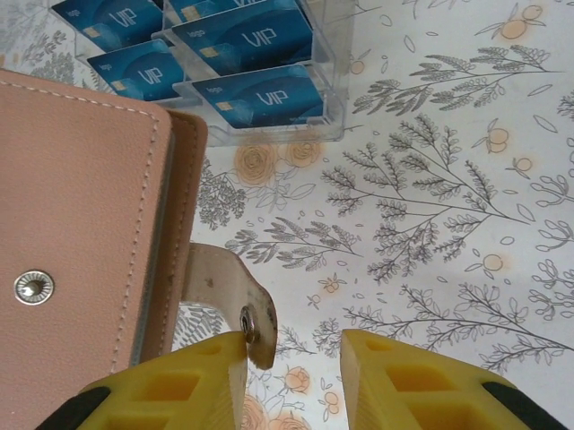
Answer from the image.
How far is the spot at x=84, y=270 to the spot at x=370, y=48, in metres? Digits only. 0.219
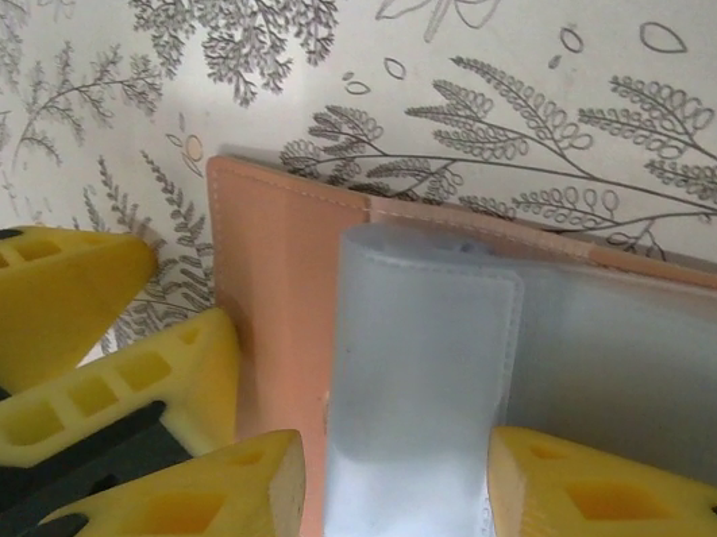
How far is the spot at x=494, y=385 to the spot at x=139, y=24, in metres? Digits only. 0.140
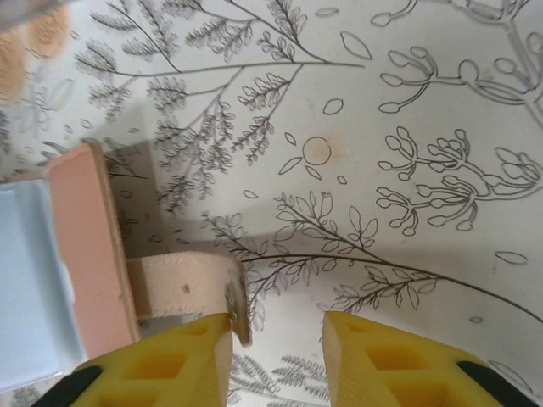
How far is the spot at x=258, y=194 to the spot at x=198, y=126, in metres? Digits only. 0.033
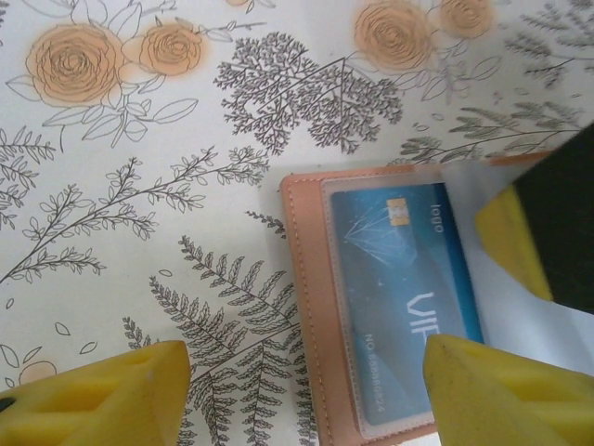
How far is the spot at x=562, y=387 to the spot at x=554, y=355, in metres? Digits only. 0.097
